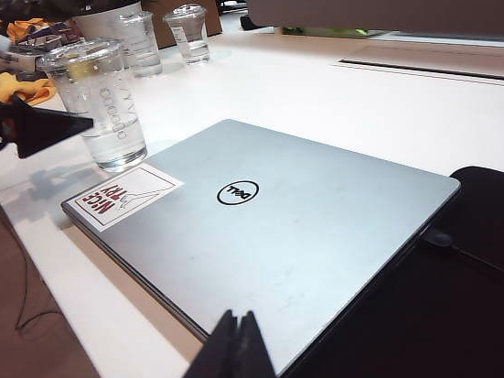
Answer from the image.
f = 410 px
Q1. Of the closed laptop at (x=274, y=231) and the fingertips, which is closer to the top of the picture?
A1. the closed laptop at (x=274, y=231)

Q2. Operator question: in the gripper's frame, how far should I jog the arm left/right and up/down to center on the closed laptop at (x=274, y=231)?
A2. right by 0.1 cm, down by 13.5 cm

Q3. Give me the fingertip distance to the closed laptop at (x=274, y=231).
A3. 23.5 cm

